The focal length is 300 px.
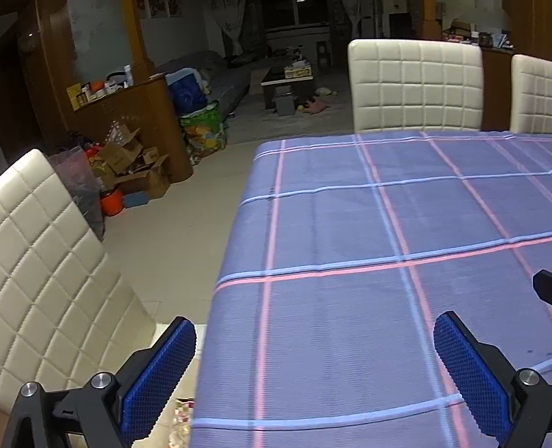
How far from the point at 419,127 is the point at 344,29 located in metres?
5.476

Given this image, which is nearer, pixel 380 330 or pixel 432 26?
pixel 380 330

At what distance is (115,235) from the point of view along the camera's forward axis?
6.338 feet

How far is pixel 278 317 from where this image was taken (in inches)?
11.45

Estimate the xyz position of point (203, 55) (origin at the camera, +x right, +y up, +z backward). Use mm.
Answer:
(-1362, 2962, -4578)

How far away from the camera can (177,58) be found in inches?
153.80

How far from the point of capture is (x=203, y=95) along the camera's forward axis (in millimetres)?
2583

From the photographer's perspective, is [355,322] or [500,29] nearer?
[355,322]

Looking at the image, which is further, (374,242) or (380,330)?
(374,242)

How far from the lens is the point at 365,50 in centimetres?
66.1

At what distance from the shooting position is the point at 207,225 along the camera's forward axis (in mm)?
1802

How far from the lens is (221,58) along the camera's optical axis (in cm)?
508.8

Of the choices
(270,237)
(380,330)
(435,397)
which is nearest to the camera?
(435,397)

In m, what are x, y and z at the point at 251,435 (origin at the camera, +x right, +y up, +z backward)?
(-0.026, -0.170, -0.199)

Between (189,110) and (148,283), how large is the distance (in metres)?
1.721

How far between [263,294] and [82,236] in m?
0.394

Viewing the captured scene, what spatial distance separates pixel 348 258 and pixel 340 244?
2.7cm

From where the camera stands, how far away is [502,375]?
5.9cm

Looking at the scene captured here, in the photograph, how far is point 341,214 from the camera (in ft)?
1.320

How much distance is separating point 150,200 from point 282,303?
2180 millimetres

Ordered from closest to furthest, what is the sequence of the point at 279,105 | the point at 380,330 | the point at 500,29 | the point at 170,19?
the point at 380,330, the point at 500,29, the point at 279,105, the point at 170,19

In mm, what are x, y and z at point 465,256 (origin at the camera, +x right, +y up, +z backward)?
(221, -37, -298)

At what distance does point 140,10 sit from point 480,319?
14.052 ft
